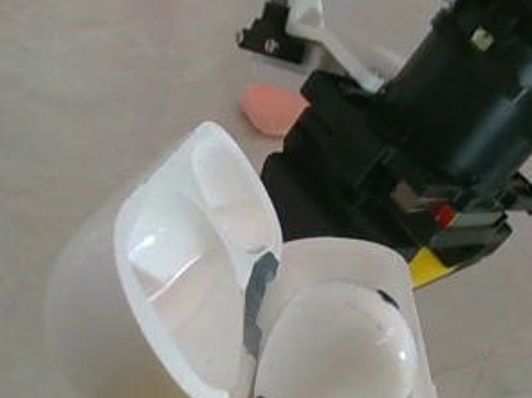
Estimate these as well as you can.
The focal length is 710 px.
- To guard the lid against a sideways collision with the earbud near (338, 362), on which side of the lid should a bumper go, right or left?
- right
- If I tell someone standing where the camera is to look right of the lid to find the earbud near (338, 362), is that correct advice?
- yes
